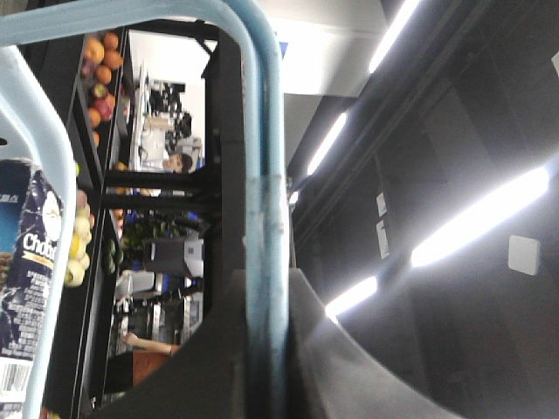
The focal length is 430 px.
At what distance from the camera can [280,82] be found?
3.95 inches

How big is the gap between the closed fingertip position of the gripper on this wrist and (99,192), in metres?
1.887

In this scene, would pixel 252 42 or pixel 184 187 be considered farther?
pixel 184 187

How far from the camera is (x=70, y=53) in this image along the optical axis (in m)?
1.351

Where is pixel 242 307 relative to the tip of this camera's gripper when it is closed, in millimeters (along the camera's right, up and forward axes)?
(-6, 5, -28)

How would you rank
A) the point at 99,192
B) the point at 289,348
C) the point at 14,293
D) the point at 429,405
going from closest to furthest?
the point at 429,405 → the point at 289,348 → the point at 14,293 → the point at 99,192

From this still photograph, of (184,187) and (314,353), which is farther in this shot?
(184,187)

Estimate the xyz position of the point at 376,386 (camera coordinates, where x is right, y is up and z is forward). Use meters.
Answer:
(0.017, -0.030, 0.067)

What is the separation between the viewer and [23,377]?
0.233 metres

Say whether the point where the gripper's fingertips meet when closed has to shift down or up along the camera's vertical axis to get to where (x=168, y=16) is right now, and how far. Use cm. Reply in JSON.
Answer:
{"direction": "up", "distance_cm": 8.4}

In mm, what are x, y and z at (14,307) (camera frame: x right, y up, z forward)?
(-133, -61, 227)

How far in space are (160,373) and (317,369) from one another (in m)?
0.026

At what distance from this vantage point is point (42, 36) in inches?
6.03

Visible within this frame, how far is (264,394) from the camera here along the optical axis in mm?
85

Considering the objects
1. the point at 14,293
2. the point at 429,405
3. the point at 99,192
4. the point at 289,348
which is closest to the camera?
the point at 429,405

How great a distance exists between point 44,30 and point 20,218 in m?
0.120

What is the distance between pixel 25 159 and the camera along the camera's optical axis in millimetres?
254

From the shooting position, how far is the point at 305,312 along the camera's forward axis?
9.2 centimetres

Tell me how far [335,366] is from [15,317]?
0.702 ft

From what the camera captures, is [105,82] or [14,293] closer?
[14,293]

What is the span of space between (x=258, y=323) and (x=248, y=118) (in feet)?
0.148

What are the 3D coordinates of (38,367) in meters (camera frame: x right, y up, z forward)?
(-0.127, -0.098, 0.241)

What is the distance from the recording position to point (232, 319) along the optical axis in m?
0.088

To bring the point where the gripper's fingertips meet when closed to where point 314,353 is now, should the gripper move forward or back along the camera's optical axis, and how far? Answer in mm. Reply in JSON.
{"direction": "back", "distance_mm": 44}

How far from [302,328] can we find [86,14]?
122 millimetres

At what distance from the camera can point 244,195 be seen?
1665 millimetres
